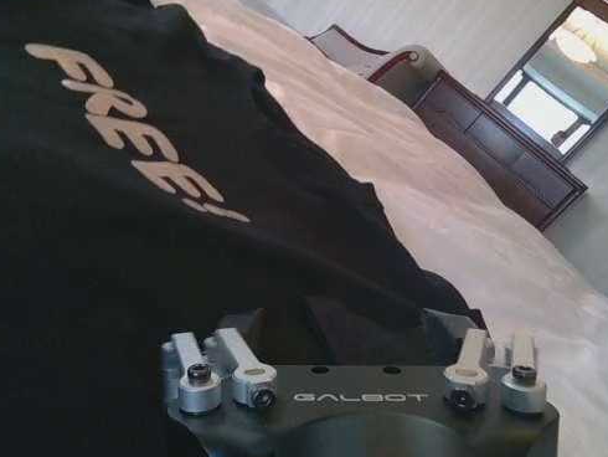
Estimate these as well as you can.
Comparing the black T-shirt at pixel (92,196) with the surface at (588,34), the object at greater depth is the surface at (588,34).
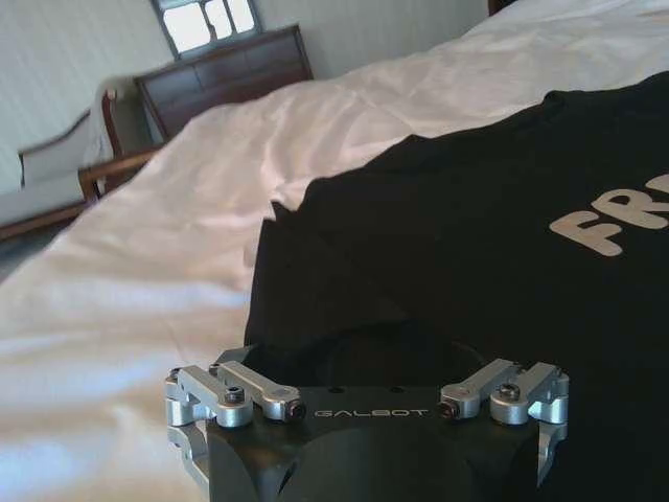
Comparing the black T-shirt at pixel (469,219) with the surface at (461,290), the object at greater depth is the black T-shirt at pixel (469,219).
